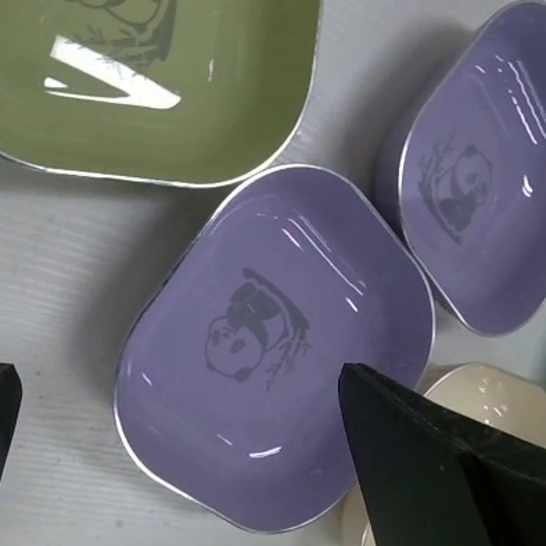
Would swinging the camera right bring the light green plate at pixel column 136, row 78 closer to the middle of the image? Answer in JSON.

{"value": "no"}

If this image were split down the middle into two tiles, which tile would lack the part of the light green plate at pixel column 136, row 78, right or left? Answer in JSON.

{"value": "right"}

